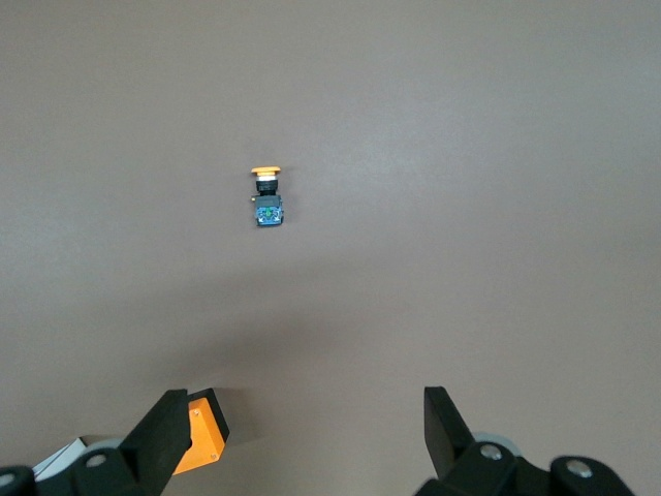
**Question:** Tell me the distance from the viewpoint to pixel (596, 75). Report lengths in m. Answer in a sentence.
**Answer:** Pixel (596, 75) appears at a camera distance of 0.54 meters.

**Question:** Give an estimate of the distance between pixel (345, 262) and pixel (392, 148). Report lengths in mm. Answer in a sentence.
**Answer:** The actual distance between pixel (345, 262) and pixel (392, 148) is close to 171 millimeters.

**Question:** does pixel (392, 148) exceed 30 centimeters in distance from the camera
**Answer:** yes

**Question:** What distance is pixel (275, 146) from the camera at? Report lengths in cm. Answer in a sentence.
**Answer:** Pixel (275, 146) has a depth from the camera of 55 centimeters.

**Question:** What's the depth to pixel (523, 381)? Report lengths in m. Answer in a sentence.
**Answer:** From the viewpoint of this photo, pixel (523, 381) is 0.59 meters away.

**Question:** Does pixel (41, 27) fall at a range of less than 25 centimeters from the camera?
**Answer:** no

